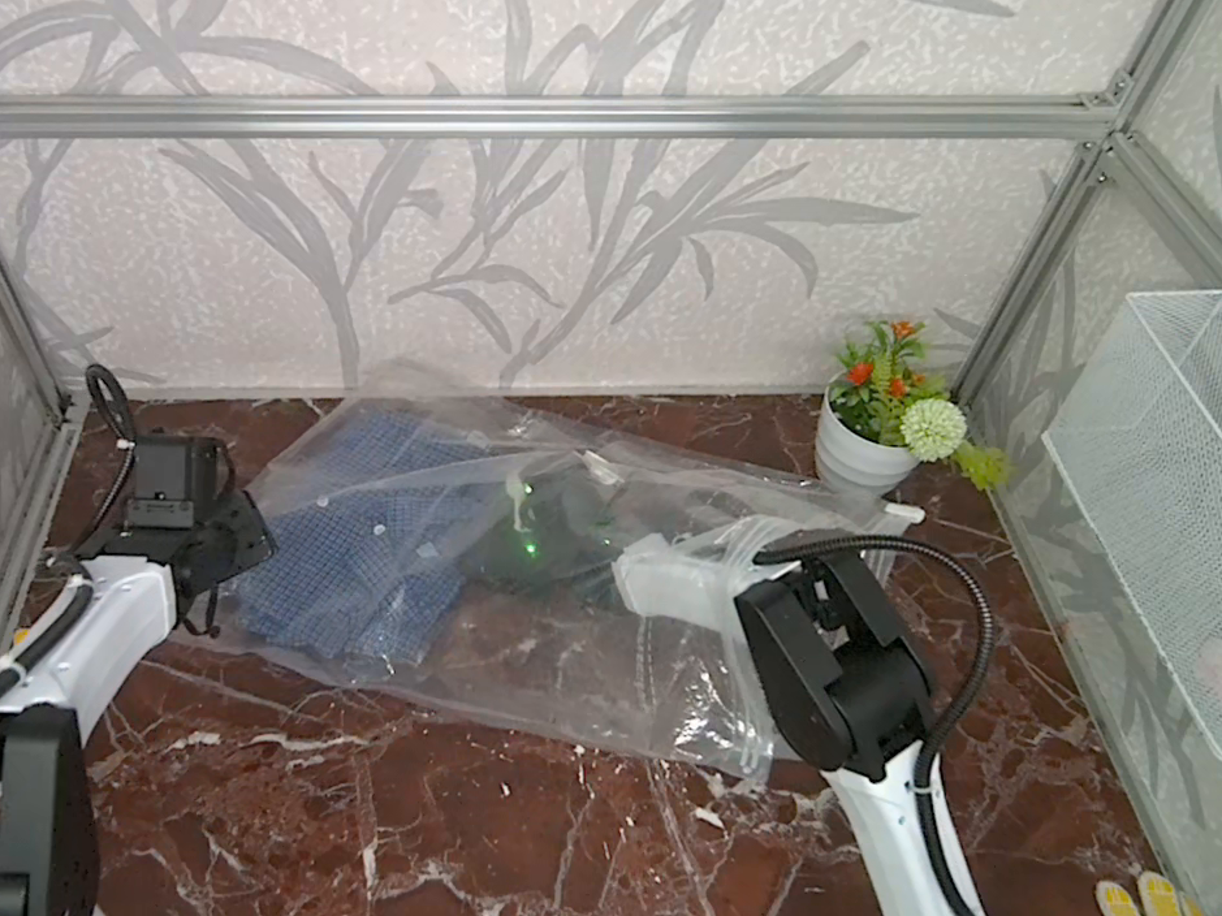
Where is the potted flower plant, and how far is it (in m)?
(881, 418), 1.031 m
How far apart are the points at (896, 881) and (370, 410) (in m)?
0.777
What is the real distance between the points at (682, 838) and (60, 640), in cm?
58.8
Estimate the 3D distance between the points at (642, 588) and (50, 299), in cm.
80.8
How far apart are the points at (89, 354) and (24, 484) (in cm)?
18.3
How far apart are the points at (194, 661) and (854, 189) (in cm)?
87.1
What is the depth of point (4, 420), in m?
1.174
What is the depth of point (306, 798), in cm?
90.2
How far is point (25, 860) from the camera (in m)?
0.456
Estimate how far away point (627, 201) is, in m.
1.060
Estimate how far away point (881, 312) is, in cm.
118.8
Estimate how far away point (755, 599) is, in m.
0.620
